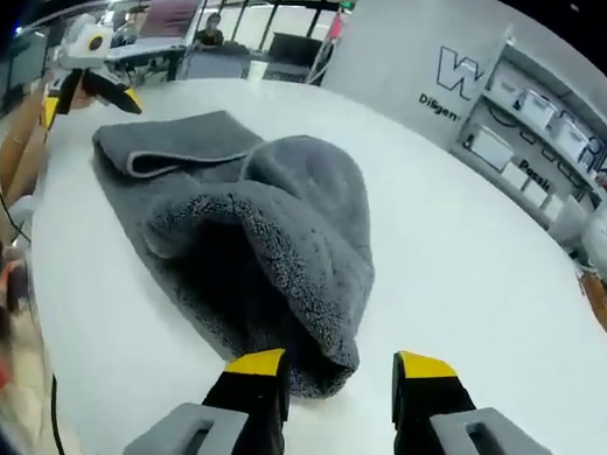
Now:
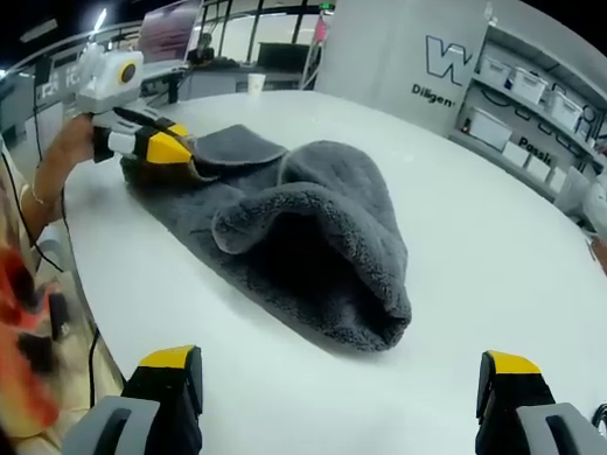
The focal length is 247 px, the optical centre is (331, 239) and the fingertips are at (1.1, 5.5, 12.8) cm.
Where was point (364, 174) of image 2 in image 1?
[343, 177]
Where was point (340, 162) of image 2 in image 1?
[317, 162]
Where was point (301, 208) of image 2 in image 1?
[224, 216]
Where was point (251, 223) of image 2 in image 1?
[173, 227]
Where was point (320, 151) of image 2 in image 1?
[296, 146]
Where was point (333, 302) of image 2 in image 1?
[262, 336]
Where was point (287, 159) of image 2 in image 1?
[255, 152]
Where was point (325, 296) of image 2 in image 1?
[255, 327]
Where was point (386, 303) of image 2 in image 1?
[325, 349]
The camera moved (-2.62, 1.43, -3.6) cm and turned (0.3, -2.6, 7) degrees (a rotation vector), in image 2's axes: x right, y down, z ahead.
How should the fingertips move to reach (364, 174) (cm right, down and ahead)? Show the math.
Same point in image 1: (343, 177)
Lens distortion: too large to triangulate
Depth ≈ 31.7 cm
Right of the camera ≈ 4.4 cm
Down from the camera ≈ -8.6 cm
From the fingertips = (right, down, depth) − fingertips = (4.4, -8.6, 31.7) − (1.1, 5.5, 12.8) = (3.3, -14.1, 18.9) cm
Would closing now pinch that exact spot? no
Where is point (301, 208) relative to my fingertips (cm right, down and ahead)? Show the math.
Same point in image 1: (224, 216)
Lens distortion: too large to triangulate
Depth ≈ 14.2 cm
Right of the camera = (x − centre x) × depth ÷ focal length = (301 − 331) × 14.2 ÷ 247 = -1.7 cm
Down from the camera = (y − centre y) × depth ÷ focal length = (208 − 239) × 14.2 ÷ 247 = -1.8 cm
From the fingertips = (right, down, depth) − fingertips = (-1.7, -1.8, 14.2) − (1.1, 5.5, 12.8) = (-2.8, -7.3, 1.4) cm
Would closing now pinch that exact spot? no
